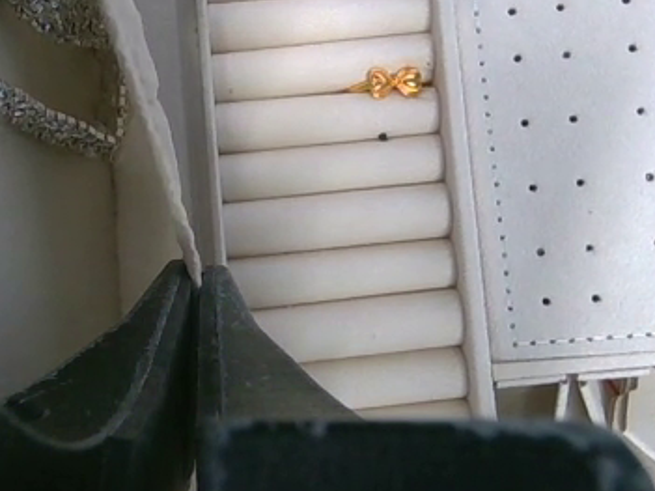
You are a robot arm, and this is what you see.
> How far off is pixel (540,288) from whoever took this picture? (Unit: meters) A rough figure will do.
0.19 meters.
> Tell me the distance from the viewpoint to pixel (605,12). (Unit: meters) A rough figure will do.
0.19 meters.
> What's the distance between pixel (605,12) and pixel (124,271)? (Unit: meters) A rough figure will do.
0.14 meters.
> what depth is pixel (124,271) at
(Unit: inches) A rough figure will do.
7 inches.
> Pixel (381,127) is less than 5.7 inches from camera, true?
No.
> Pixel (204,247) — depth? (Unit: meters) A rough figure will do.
0.18 meters.
